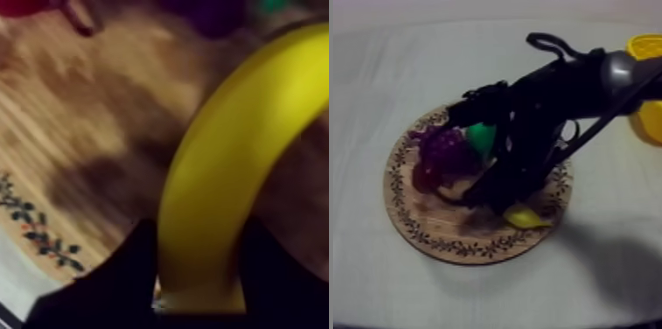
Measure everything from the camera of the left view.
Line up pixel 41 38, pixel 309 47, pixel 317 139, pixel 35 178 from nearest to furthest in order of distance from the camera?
pixel 309 47 → pixel 317 139 → pixel 41 38 → pixel 35 178

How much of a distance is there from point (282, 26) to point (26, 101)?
0.12 m

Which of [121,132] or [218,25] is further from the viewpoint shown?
[121,132]

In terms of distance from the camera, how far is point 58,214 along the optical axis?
164 millimetres

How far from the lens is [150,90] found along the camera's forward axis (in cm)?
13.4

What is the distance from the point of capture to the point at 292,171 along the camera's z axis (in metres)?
0.13

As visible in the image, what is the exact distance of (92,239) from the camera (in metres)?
0.16

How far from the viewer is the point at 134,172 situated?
0.15 metres

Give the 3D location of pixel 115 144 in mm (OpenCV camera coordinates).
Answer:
(-21, -8, 146)

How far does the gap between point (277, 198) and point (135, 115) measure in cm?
6.7

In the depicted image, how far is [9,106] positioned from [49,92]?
25mm

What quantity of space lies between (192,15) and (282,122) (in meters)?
0.04

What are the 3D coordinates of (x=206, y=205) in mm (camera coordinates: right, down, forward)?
(13, 13, 106)

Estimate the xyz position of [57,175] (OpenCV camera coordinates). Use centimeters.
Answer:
(-5.2, 0.5, 15.8)

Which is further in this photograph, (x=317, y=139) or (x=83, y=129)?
(x=83, y=129)

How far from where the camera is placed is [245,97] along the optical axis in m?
0.10

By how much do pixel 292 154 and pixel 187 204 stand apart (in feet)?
0.16

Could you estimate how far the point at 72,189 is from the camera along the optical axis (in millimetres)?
158

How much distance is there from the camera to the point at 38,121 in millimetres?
153

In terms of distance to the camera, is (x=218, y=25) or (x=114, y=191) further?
(x=114, y=191)

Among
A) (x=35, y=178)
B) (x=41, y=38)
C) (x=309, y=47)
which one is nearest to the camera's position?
(x=309, y=47)

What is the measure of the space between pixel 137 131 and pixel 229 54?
49 millimetres

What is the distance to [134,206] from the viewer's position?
15.2 centimetres
